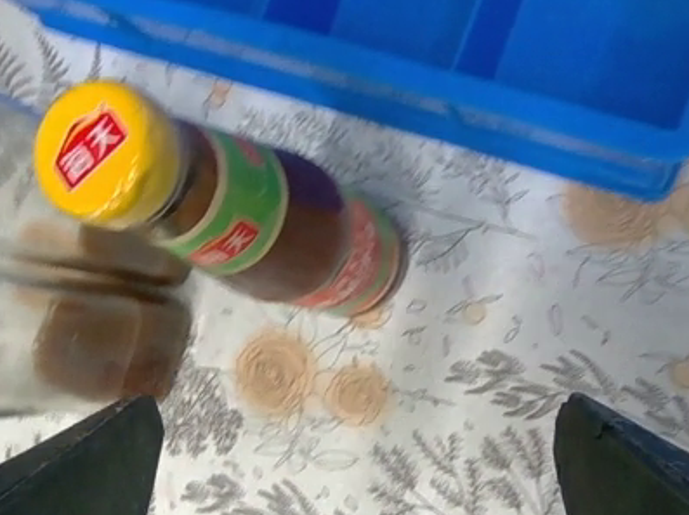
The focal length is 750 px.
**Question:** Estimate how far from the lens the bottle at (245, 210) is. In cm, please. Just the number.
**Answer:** 20

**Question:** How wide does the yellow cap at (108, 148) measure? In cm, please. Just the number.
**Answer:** 3

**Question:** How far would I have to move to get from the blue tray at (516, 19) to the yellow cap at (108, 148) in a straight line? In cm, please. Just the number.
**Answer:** 22

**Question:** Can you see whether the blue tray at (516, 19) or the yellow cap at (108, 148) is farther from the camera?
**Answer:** blue tray

